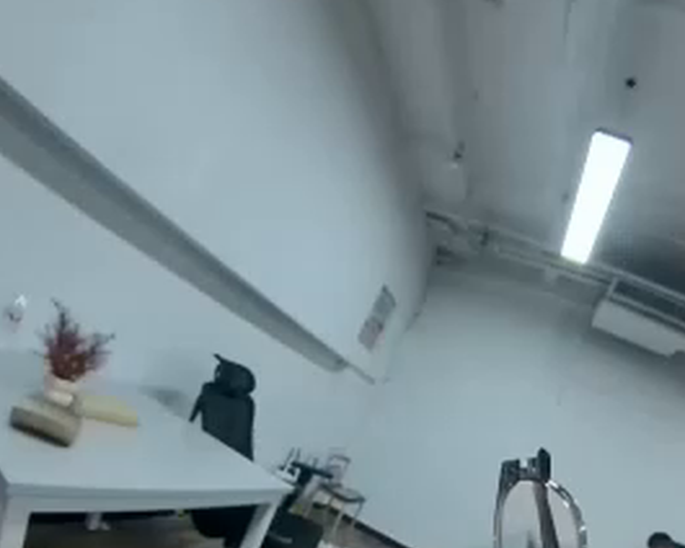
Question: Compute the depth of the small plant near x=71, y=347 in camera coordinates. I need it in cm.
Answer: 108 centimeters

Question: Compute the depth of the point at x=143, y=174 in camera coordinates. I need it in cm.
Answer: 154 centimeters

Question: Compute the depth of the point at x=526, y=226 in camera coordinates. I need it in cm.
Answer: 340 centimeters

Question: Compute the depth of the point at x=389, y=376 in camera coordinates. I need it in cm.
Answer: 393 centimeters

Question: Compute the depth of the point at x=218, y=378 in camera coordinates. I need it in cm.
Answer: 184 centimeters

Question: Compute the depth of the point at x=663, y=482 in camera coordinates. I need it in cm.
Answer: 238 centimeters

